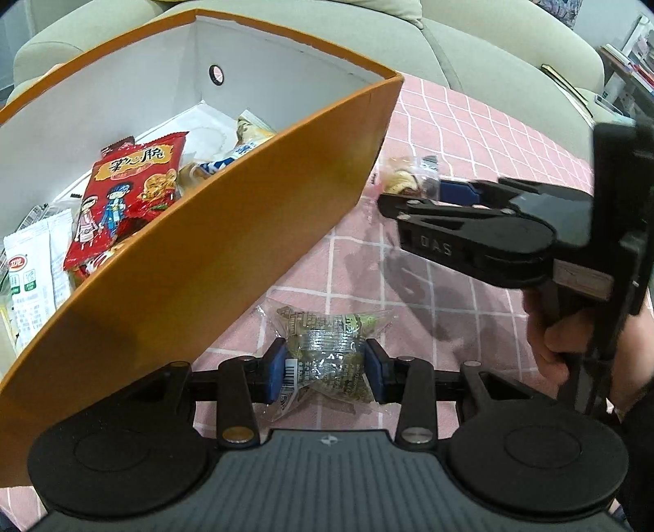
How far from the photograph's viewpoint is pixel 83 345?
0.070 meters

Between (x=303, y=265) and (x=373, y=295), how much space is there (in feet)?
0.171

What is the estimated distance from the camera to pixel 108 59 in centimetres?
14.8

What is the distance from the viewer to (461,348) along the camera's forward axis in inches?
7.80

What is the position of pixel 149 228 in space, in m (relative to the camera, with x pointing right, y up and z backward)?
(-0.049, 0.012, -0.072)

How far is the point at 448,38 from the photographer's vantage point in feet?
1.899

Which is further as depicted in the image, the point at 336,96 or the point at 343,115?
the point at 336,96

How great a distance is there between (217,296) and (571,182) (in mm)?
517

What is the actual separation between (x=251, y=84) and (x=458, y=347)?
26.3 centimetres

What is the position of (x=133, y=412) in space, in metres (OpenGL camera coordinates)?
(-0.050, -0.035, -0.060)

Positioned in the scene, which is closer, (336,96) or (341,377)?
(341,377)

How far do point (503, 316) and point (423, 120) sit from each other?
0.809 ft

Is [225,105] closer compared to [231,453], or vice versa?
[231,453]

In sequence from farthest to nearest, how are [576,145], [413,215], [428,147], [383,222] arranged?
[576,145], [428,147], [383,222], [413,215]

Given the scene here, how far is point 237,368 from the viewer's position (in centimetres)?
9.2

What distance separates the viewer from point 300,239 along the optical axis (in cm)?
17.7

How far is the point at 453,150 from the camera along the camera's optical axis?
0.997 feet

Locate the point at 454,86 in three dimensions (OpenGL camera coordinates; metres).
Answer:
(0.231, 0.342, -0.448)

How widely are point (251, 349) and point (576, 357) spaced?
0.185 meters

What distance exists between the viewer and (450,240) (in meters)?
0.131

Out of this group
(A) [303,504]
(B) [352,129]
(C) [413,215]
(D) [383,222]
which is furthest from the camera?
(D) [383,222]

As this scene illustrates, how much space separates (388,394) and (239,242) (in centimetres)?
8.1

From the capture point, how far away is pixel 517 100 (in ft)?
1.517
